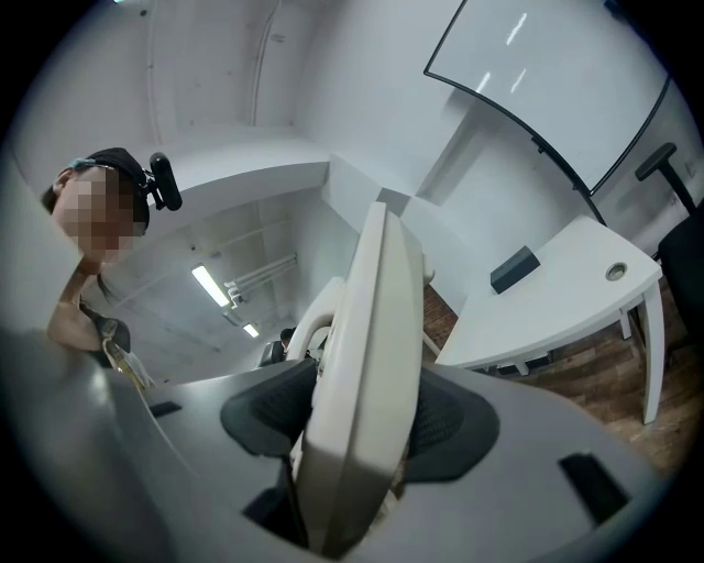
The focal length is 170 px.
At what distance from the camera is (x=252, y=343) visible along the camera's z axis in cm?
452.8

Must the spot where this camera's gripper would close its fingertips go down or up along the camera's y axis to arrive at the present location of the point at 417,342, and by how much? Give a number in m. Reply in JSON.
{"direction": "up", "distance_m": 0.021}

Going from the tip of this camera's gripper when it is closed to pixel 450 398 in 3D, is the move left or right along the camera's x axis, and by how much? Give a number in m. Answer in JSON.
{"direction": "right", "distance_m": 0.046}

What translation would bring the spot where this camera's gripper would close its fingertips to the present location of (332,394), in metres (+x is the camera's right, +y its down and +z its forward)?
(-0.002, -0.004, -0.044)

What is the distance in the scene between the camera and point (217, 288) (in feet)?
6.662

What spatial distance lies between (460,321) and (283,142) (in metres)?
1.812

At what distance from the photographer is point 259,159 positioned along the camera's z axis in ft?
2.766

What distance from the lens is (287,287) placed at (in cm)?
393.1

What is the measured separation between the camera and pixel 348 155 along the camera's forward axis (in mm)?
1030

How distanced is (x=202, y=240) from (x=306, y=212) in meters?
1.416

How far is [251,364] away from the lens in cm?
419.8

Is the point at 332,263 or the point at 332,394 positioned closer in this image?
the point at 332,394

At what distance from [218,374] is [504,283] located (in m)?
6.270

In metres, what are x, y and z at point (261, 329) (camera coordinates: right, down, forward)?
(-2.893, 1.532, 4.663)

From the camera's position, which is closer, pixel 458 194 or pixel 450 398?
pixel 450 398

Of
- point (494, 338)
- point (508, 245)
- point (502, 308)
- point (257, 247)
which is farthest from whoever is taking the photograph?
point (257, 247)

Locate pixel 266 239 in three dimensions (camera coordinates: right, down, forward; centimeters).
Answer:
(-137.2, -64.0, 239.0)

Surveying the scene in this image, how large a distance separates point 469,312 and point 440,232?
0.495 m

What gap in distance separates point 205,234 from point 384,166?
2.208 metres

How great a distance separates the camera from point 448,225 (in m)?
0.876

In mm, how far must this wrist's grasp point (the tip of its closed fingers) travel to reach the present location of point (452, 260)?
1059

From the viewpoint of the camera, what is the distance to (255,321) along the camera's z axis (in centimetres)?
394.5

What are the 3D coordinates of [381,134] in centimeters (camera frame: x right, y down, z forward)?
(17.6, -96.2, 88.8)

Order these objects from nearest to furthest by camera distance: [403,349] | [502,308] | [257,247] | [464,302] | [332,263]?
1. [403,349]
2. [502,308]
3. [464,302]
4. [332,263]
5. [257,247]

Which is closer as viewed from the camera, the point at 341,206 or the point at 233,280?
the point at 341,206

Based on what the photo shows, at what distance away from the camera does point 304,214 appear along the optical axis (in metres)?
2.045

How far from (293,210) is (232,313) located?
2.257 m
